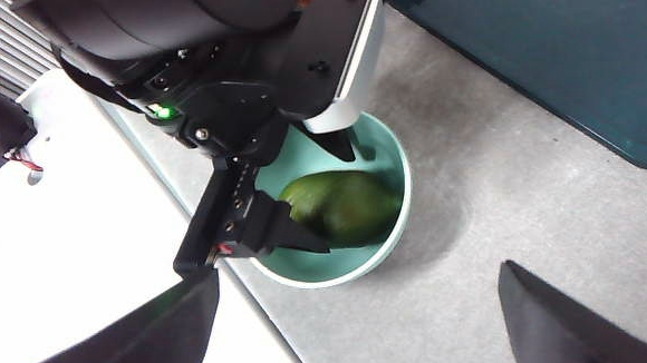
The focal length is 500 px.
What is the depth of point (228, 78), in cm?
20.7
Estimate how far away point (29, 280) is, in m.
0.43
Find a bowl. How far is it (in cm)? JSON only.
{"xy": [318, 276], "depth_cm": 31.4}
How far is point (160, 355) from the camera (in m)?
0.09
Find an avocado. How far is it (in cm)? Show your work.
Position in the image: (345, 205)
Edges: (340, 170), (340, 246)
Size in pixels = 246 - 170 = 76 px
True size: about 4.9 cm
Depth = focal length * true size / size in pixels = 500 * 4.9 / 76 = 32.2 cm
